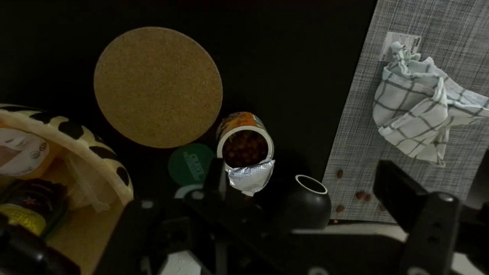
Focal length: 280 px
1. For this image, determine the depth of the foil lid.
16.5 inches
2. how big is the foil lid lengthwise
2.5 inches
